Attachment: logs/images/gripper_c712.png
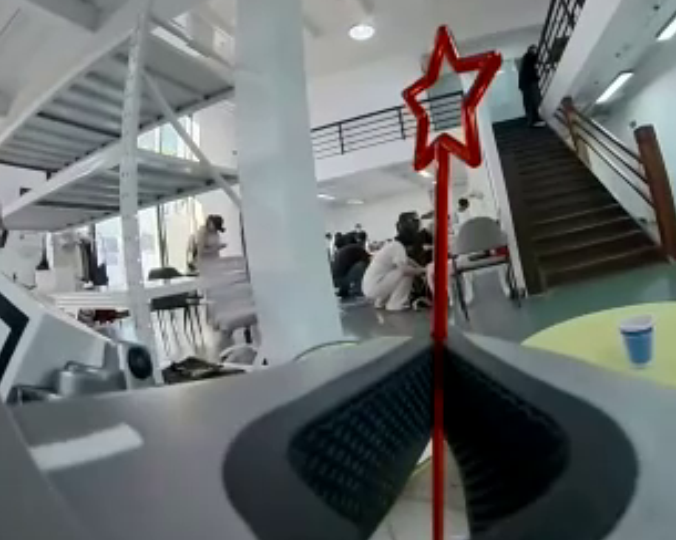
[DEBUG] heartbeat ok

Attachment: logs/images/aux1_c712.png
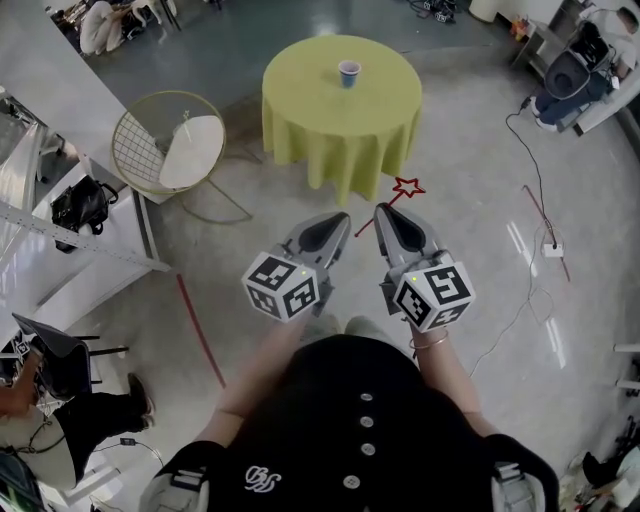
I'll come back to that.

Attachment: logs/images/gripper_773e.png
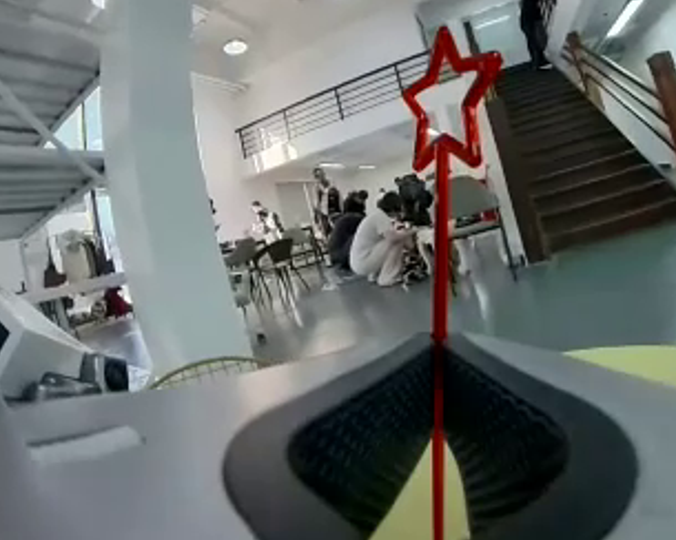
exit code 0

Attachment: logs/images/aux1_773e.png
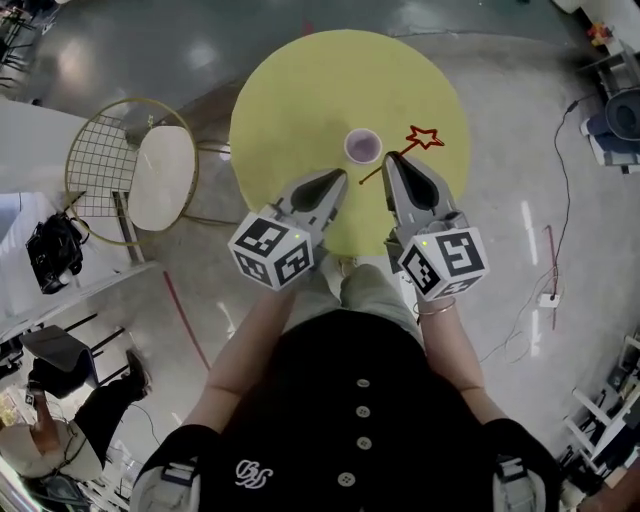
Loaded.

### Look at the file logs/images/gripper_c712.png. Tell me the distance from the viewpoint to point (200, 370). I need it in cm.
122

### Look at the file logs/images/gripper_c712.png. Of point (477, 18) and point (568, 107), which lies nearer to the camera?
point (568, 107)

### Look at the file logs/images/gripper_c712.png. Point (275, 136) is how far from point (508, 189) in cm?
213

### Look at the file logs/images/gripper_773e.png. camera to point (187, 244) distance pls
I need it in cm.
105

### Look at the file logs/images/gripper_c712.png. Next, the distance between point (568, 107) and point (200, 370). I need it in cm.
500

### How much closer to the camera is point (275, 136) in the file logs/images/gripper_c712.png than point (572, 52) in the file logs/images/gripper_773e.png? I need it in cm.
166

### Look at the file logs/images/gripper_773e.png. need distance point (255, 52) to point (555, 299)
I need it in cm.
830

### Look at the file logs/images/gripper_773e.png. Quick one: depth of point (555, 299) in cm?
153

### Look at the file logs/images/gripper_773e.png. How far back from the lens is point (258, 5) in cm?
608

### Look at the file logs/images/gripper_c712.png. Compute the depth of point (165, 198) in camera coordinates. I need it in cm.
166

